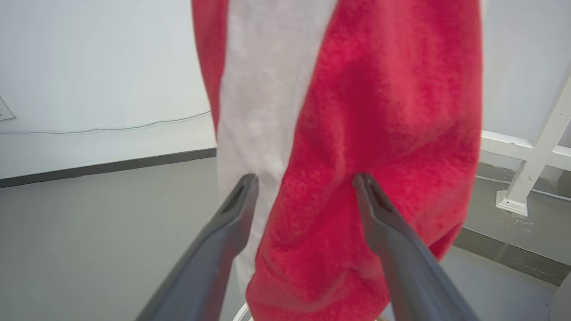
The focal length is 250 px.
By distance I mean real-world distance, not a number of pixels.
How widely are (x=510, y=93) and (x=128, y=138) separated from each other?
53.43 inches

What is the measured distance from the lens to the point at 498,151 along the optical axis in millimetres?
566

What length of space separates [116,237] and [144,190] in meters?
0.203

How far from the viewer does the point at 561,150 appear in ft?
1.633

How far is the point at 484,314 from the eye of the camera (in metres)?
0.471

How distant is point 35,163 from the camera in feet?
3.086

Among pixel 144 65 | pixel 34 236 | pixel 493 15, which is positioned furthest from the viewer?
pixel 144 65

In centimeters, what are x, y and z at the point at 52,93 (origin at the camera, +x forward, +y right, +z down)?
(88.7, -84.4, -24.4)

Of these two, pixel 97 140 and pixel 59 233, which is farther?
pixel 97 140

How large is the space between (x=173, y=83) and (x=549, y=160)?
1.152 meters

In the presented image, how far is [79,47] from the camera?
81.3 cm

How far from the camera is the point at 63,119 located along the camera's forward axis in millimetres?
945

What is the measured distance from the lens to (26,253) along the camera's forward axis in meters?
0.668

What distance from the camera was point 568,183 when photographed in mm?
635

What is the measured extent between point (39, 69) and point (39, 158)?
0.338 metres

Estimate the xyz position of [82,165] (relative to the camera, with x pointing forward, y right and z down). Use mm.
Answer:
(1015, -831, 20)

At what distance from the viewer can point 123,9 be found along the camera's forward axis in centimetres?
78.0

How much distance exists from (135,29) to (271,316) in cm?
98.4

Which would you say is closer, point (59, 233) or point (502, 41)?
point (502, 41)

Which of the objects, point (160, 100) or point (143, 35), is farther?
point (160, 100)

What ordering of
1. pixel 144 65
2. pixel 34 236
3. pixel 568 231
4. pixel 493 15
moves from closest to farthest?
pixel 568 231 < pixel 493 15 < pixel 34 236 < pixel 144 65

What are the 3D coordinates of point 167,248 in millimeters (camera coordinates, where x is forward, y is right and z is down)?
(682, -324, 243)
